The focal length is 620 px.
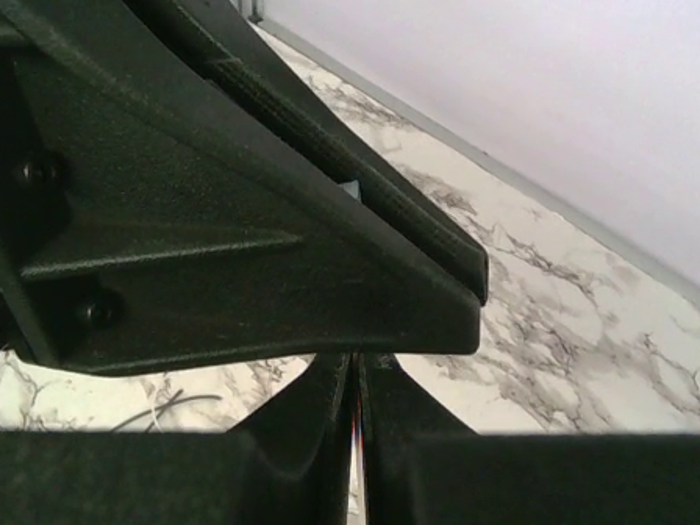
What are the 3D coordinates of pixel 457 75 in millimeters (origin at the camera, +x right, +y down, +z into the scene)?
(125, -218, 713)

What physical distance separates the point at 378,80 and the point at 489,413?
0.475 metres

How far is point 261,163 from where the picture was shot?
3.79 inches

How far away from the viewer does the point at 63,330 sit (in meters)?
0.117

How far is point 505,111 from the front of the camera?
692mm

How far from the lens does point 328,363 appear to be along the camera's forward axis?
0.117 meters

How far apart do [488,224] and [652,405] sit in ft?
0.768

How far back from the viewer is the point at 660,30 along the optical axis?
0.529m

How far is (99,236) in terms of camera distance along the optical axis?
11.1 centimetres

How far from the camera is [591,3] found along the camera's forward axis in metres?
0.558

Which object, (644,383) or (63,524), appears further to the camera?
(644,383)

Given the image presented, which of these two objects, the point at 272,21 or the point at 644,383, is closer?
the point at 644,383

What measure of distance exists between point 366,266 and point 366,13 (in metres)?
0.723

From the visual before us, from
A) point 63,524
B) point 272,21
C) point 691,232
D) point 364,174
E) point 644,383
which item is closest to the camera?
point 63,524

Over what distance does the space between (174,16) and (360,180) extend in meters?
0.041

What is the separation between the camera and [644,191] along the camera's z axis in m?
0.622

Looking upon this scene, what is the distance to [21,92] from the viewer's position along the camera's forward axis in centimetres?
10.0

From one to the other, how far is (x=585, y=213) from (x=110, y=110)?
0.655m

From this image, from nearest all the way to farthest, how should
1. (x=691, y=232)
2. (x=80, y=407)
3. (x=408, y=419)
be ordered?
(x=408, y=419) < (x=80, y=407) < (x=691, y=232)

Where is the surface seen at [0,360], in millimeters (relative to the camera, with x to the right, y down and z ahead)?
(-285, 80, 506)

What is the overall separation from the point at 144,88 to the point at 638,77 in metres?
0.582

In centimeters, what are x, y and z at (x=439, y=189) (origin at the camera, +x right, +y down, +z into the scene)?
(9.8, -7.9, 66.6)

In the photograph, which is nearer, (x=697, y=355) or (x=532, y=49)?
(x=697, y=355)
